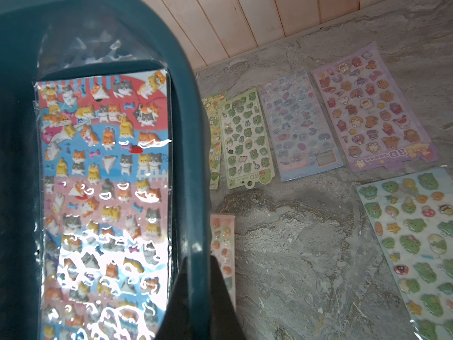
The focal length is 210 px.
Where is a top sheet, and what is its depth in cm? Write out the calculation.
Pixel: (383, 137)
Edges: (346, 56), (398, 168)
Size in the image = √((398 - 346)² + (168 - 56)²) = 123 px
Real size ≈ 19.7 cm
Distance = focal length × real size / size in the image = 210 × 19.7 / 123 = 33.6 cm
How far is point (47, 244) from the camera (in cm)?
14.6
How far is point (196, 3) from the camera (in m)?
0.439
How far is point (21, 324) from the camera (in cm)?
15.3
